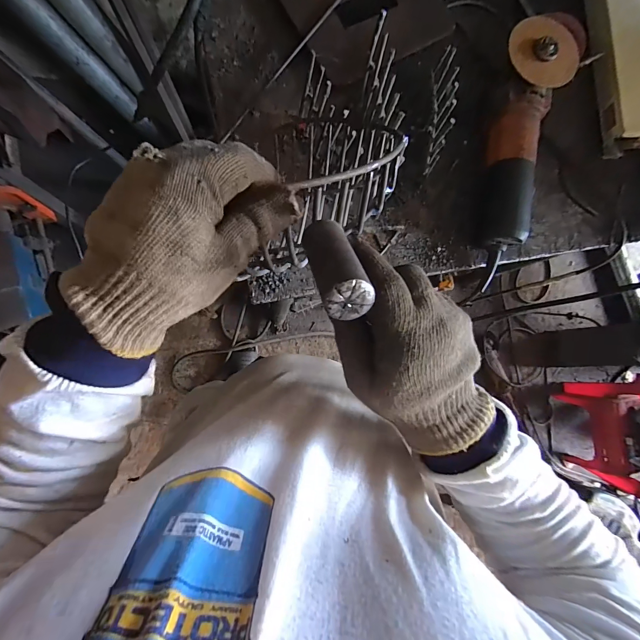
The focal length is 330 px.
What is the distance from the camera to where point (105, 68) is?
3.065 ft

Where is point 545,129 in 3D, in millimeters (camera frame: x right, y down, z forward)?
(346, -292, 515)

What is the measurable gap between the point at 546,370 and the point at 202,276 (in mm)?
1609

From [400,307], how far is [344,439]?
130 mm

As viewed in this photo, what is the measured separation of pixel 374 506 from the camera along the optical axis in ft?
0.776

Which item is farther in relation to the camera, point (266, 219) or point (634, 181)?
point (634, 181)

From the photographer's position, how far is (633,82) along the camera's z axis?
484 mm

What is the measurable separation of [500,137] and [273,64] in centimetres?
32.5

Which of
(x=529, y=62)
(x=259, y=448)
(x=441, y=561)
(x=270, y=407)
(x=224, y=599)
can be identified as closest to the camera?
(x=224, y=599)

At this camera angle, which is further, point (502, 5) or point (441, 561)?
point (502, 5)

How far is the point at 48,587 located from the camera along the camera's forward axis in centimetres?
14.6

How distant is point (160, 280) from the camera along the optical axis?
17.9cm

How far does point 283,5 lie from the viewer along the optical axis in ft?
1.492

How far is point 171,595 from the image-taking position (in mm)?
141

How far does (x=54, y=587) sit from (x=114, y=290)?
0.137m

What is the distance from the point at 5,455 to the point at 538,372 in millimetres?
1648

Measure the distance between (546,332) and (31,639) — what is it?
170.2 centimetres

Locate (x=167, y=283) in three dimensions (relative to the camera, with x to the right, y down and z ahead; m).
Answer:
(-0.083, -0.020, 0.181)

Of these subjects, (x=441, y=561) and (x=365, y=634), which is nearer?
(x=365, y=634)

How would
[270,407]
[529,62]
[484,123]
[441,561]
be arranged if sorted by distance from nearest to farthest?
[441,561] → [270,407] → [529,62] → [484,123]

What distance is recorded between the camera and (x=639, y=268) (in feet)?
4.846

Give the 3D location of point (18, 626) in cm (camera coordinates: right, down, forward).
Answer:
(-12.2, 12.3, 13.3)

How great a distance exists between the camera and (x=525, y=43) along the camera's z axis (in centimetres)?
41.9
